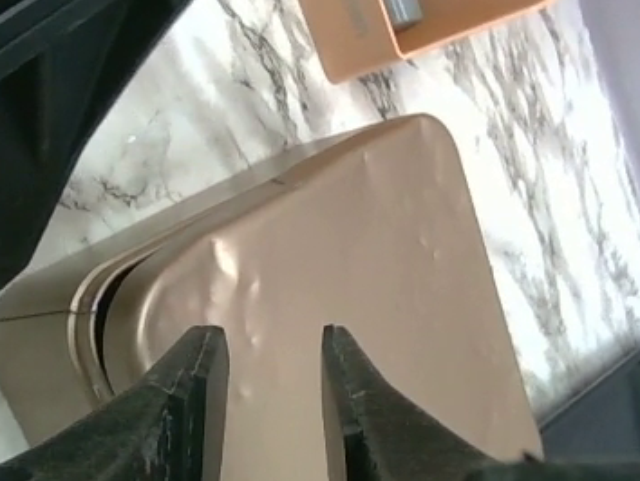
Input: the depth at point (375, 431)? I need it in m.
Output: Approx. 0.087 m.
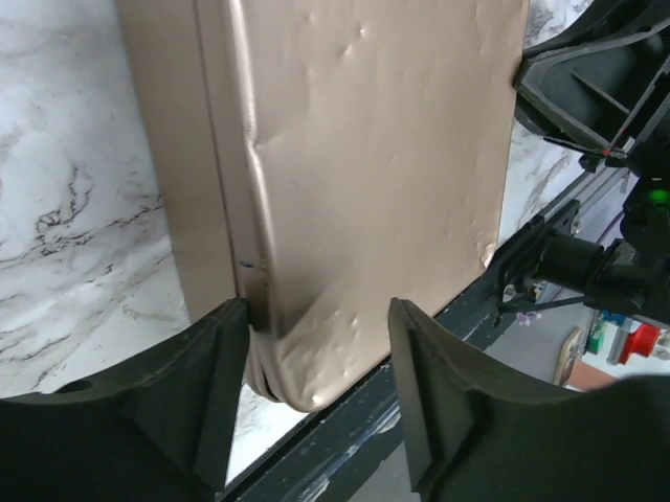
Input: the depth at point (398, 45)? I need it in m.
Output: Approx. 0.144 m.
